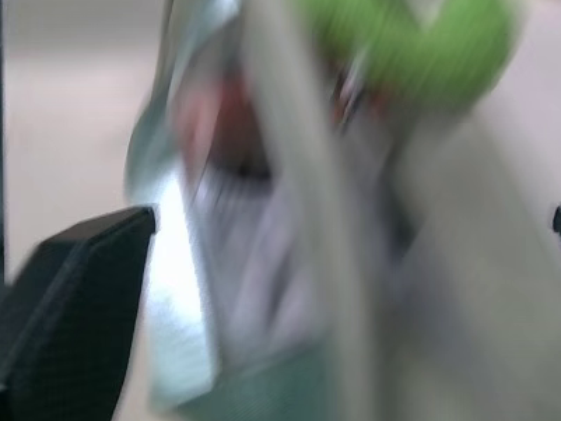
Comparing point <74, 305> with the keychain at <402, 7>, the nearer to the camera is point <74, 305>.
From the lens, point <23, 130> is about 12 inches away.
The Euclidean distance from point <504, 55> to point <38, 49> measures 11 inches.
Measured from the camera, point <197, 133> is 9 inches away.
Point <504, 55> lies at roughly 6 inches from the camera.
The camera sees point <38, 188> at a depth of 11 inches.
From the look of it, point <38, 49> is 13 inches from the camera.
